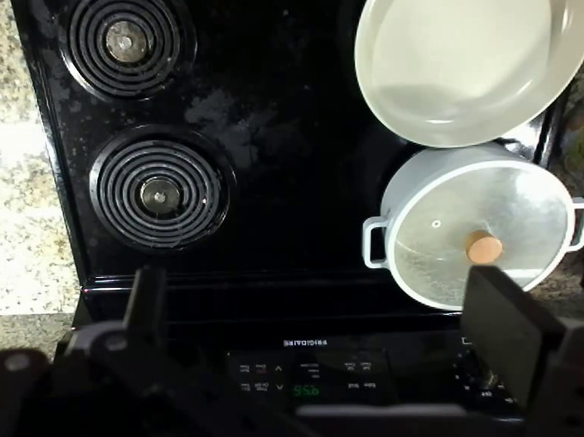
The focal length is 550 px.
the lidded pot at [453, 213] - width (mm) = 243
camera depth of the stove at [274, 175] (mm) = 736
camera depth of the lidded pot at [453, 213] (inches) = 27.8
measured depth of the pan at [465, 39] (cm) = 64.0
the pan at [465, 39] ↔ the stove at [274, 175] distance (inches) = 10.8
